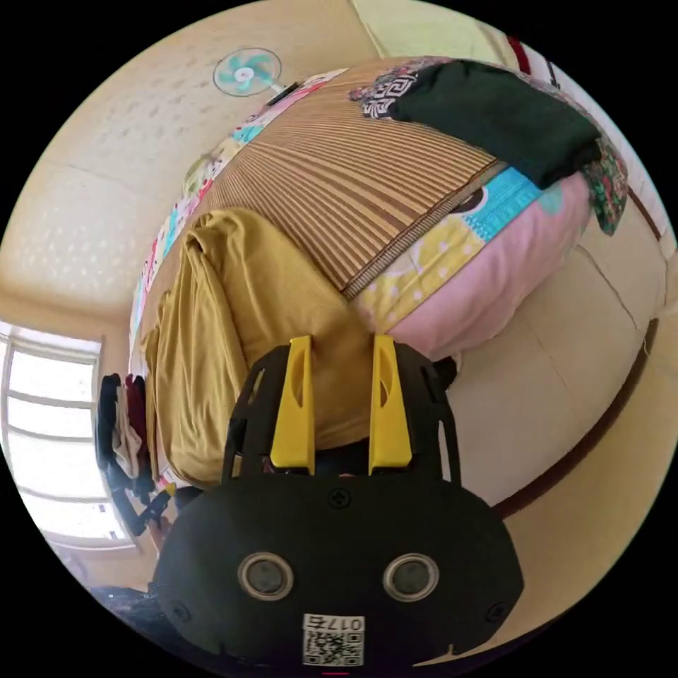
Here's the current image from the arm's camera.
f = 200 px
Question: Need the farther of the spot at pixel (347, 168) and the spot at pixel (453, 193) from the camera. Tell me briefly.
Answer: The spot at pixel (347, 168) is further away.

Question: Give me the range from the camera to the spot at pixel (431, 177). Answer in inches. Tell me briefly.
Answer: 6 inches, roughly.

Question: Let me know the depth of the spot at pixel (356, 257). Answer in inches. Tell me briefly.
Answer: The spot at pixel (356, 257) sits about 7 inches away.

